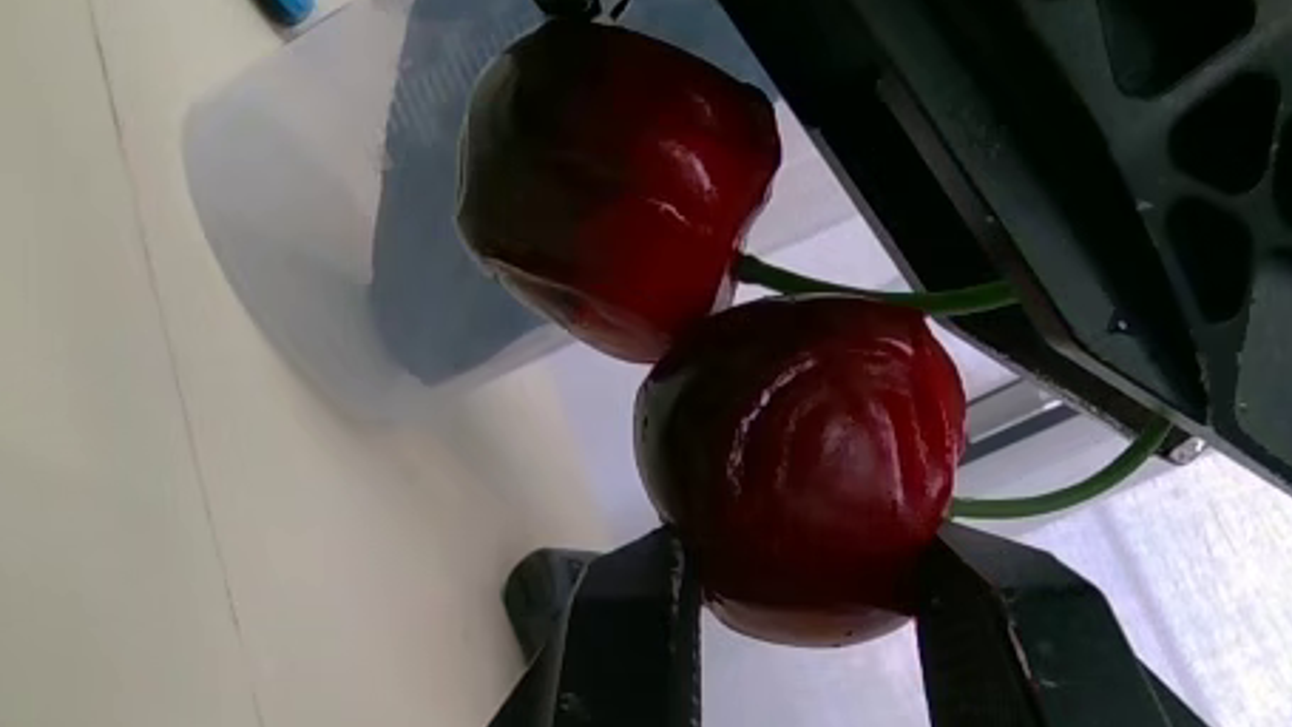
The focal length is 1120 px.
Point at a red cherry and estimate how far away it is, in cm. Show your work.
Pixel: (802, 421)
Endpoints: (800, 299), (800, 643)
Span in pixels = 643 - 299 = 344 px
True span ~ 2.8 cm
Depth = focal length * true span / span in pixels = 1120 * 2.8 / 344 = 9.1 cm
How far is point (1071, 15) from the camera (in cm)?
7.1
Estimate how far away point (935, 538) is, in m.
0.09
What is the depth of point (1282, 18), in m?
0.07
